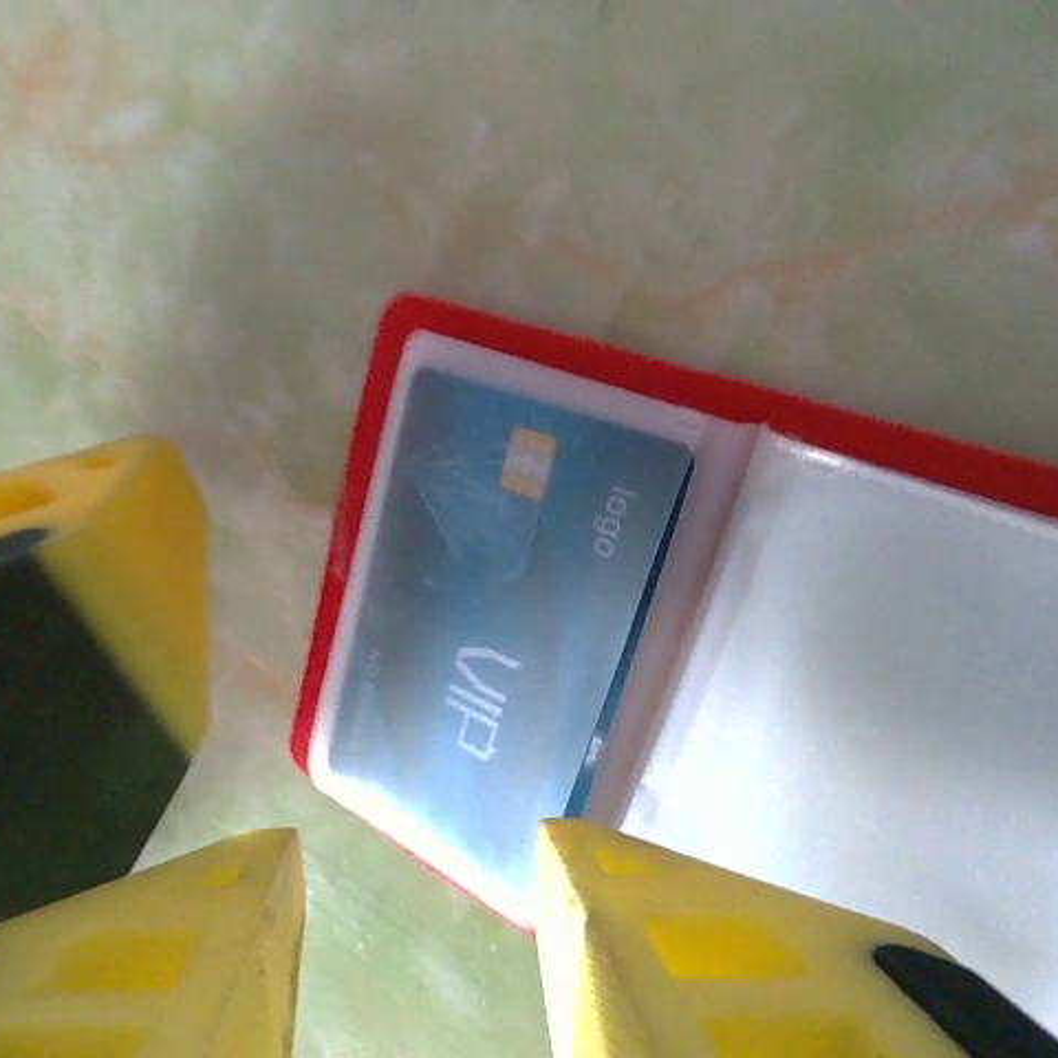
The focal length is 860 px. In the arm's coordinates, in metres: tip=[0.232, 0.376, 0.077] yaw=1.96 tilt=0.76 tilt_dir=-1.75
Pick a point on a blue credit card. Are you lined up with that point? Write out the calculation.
Blue credit card: at (525, 523)
Going straight down, the gripper lands at: (647, 733)
Error right in the image ~ -0.018 m
Error up in the image ~ 0.035 m
Image right, in the arm's axes = (cos(yaw), sin(yaw)) = (cos(1.96), sin(1.96)) = (-0.379, 0.925)
Image up, in the arm's axes = (-sin(yaw), cos(yaw)) = (-0.925, -0.379)
Move = error right * image right + error up * image up = -0.018 * (-0.379, 0.925) + 0.035 * (-0.925, -0.379) = (-0.026, -0.030) m
Goal = tip + move = (0.232, 0.376) + (-0.026, -0.030) = (0.206, 0.346) m
Length of the move = sqrt((-0.026)**2 + (-0.030)**2) = 0.040 m
Lined up (within 0.02 m)? 0.040 >= 0.02, so no
